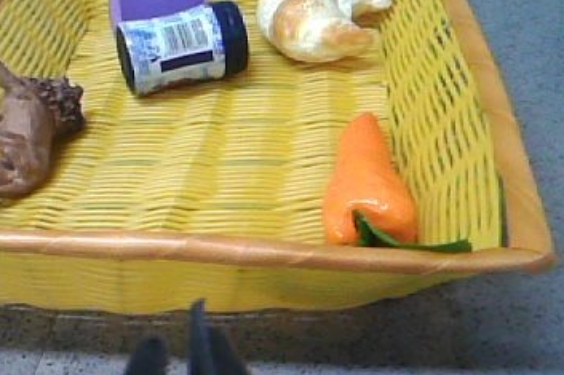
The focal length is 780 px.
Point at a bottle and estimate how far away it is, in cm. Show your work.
Position in the image: (194, 45)
Edges: (120, 61), (244, 33)
Size in pixels = √((244 - 120)² + (61 - 33)²) = 127 px
Actual size ≈ 8.0 cm
Distance = focal length × actual size / size in pixels = 780 × 8.0 / 127 = 49.1 cm
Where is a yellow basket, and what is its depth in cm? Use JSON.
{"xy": [182, 198], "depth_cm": 41.1}
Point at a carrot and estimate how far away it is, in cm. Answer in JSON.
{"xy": [368, 185], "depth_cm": 34.4}
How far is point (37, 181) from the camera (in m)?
0.42
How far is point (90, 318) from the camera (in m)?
0.36
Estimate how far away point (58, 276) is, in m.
0.31
